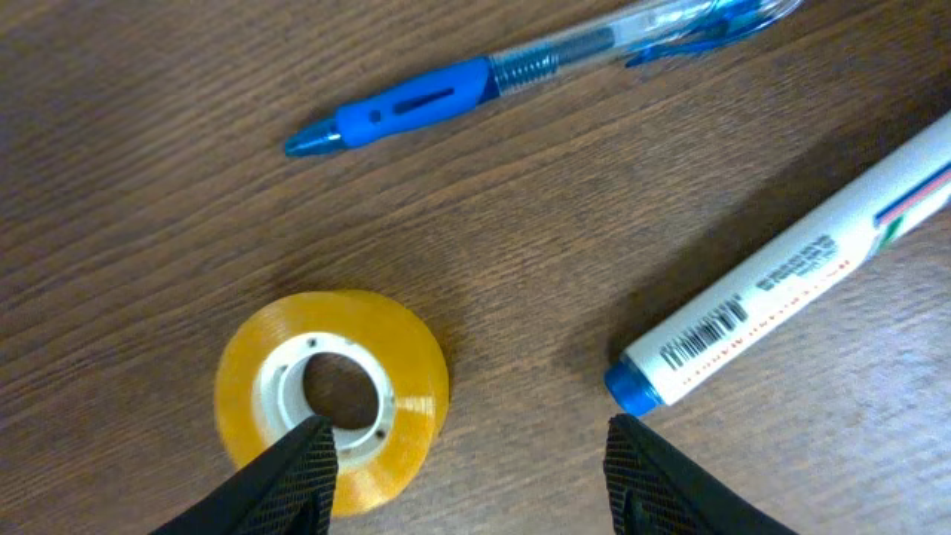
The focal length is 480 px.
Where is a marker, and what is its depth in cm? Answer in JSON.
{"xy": [899, 193], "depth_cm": 10.2}
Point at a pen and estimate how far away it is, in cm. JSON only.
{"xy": [659, 28], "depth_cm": 11.5}
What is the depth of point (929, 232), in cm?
11.6
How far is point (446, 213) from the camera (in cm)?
13.1
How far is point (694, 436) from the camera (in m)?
0.125
